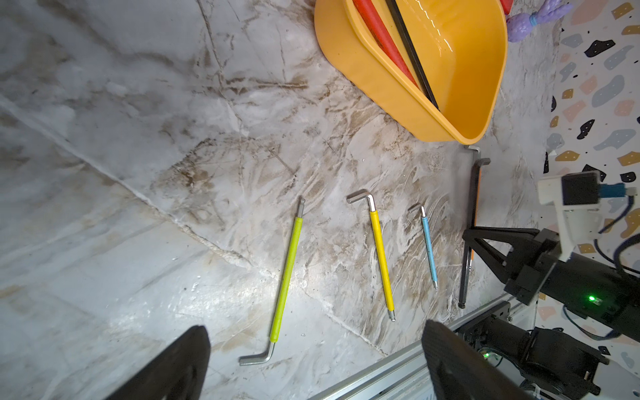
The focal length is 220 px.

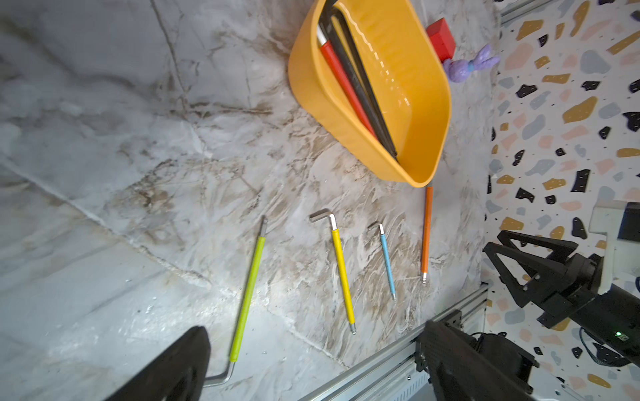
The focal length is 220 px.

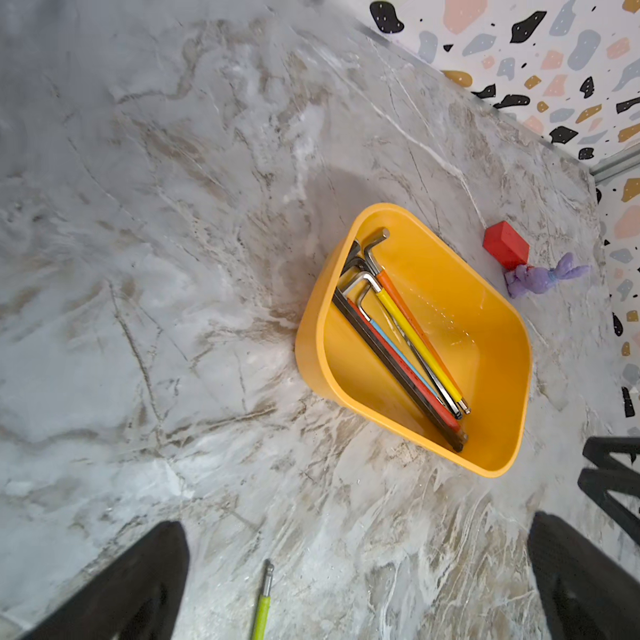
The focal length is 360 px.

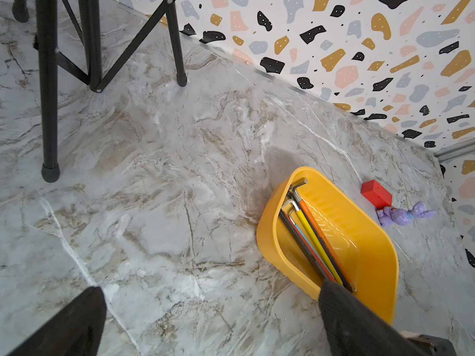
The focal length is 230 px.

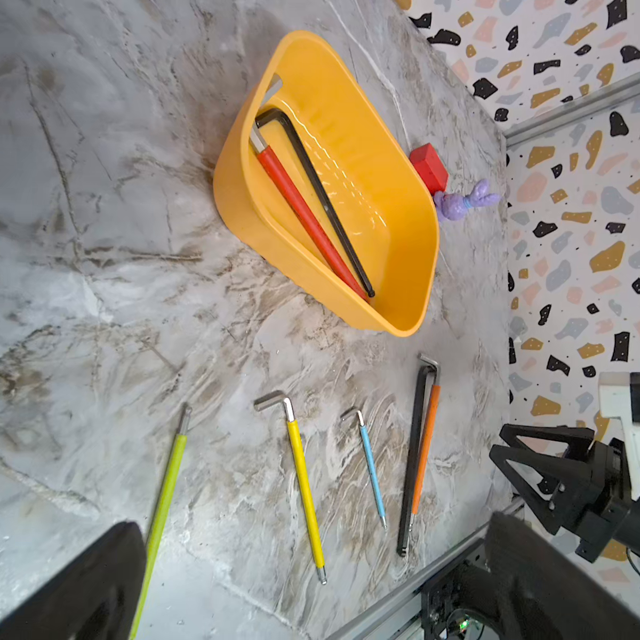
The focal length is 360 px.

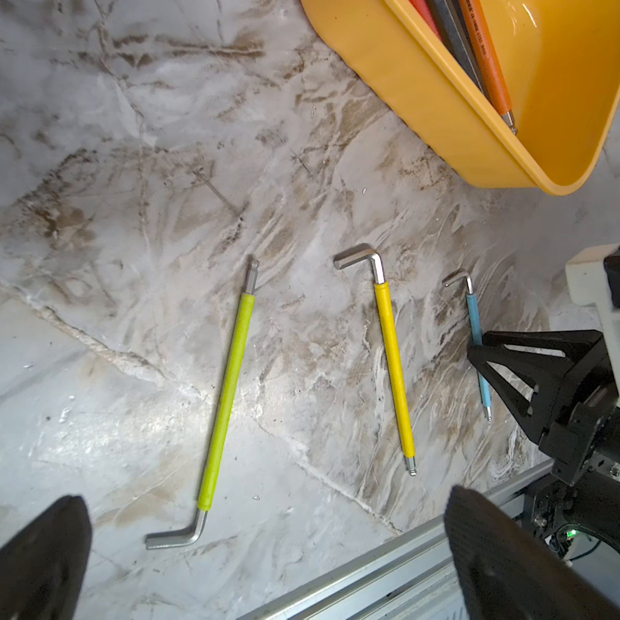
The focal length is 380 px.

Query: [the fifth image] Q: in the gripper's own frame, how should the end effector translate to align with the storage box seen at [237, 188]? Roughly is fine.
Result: Left by 5 cm and up by 6 cm.
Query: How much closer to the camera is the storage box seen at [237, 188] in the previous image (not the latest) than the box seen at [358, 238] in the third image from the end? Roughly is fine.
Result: 17 cm.
